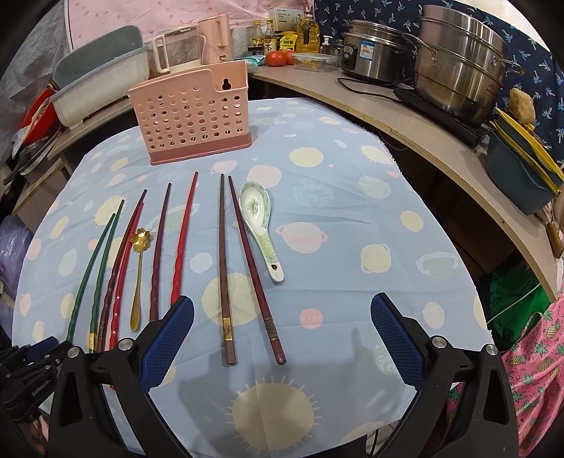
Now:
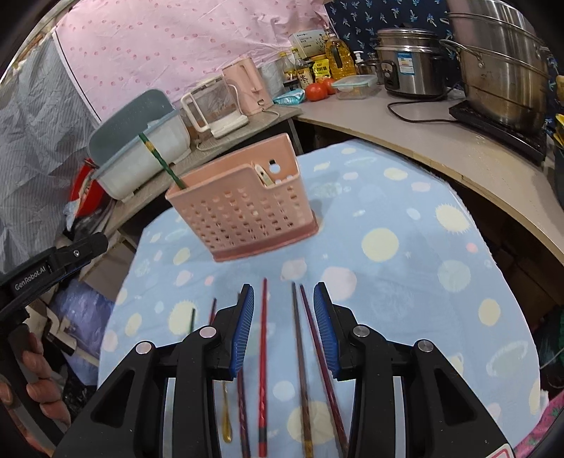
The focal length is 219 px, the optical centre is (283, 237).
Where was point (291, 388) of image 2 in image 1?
[209, 259]
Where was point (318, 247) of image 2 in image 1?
[249, 153]
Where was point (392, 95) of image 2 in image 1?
[346, 75]
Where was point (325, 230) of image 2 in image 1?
[257, 144]
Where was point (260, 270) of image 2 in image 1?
[192, 168]
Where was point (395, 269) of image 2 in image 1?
[318, 173]
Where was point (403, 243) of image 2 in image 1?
[327, 158]
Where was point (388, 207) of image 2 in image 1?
[318, 137]
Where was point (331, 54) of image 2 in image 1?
[301, 31]
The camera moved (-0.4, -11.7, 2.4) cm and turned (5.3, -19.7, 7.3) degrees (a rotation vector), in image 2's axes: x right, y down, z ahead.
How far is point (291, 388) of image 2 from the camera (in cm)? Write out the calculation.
In image 1: (209, 259)
Lens distortion: too large to triangulate
Depth by eye ≈ 19.6 cm
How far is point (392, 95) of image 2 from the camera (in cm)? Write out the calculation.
In image 1: (346, 75)
Lens distortion: too large to triangulate
Depth by eye ≈ 60.1 cm
